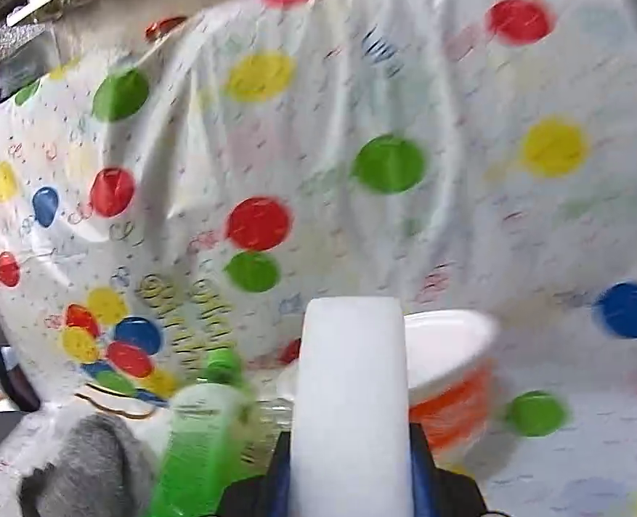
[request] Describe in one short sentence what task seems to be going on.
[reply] The gripper seems to be holding or moving a white block-like object.
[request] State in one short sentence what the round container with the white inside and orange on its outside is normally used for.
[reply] A bowl-like container such as this is normally used for holding food or other items.
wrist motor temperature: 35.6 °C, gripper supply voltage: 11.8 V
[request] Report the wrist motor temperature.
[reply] 35.6 °C
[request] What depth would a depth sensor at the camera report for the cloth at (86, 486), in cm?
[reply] 22.4
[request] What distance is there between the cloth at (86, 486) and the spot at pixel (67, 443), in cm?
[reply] 4.1
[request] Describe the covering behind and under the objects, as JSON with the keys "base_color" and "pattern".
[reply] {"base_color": "white", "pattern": "colorful balloons and dots"}
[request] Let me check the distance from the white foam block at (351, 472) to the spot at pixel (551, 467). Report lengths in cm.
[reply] 23.8
